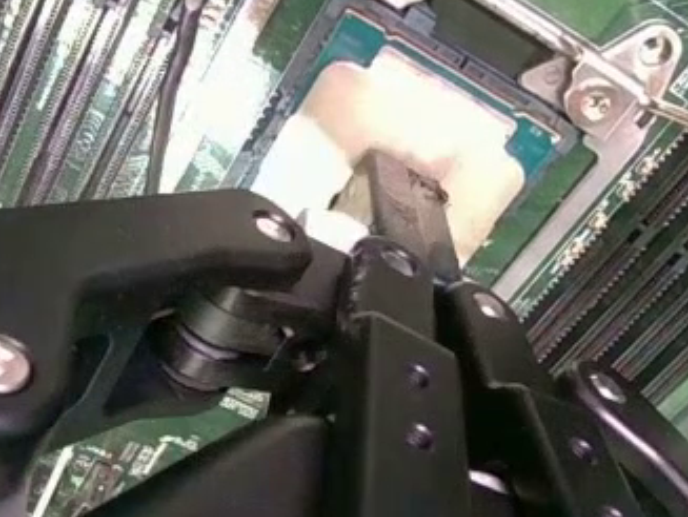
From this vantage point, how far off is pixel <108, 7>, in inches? 5.7 inches.
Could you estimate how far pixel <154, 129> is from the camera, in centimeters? 15.7 centimeters.
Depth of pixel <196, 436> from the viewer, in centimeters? 20.1 centimeters.
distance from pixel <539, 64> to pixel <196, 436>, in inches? 4.6 inches.
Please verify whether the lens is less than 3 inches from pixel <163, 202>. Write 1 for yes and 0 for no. 0
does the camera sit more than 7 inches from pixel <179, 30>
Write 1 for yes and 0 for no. 0
